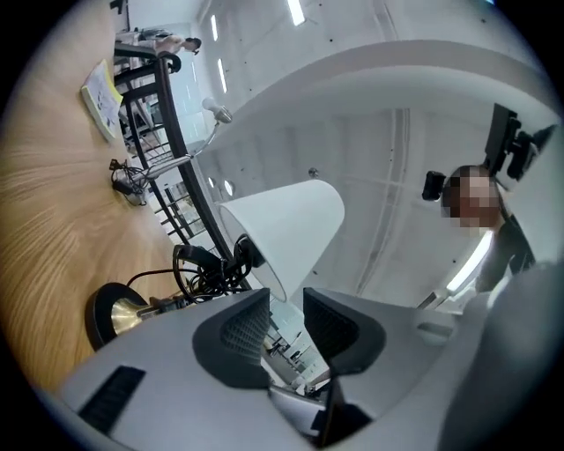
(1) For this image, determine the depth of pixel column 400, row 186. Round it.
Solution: 170 cm
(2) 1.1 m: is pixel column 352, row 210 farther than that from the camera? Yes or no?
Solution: yes
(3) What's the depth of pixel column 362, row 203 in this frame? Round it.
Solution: 244 cm
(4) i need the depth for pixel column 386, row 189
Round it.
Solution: 192 cm
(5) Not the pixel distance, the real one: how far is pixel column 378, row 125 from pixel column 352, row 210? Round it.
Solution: 171 cm
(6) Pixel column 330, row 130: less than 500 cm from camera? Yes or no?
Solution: yes
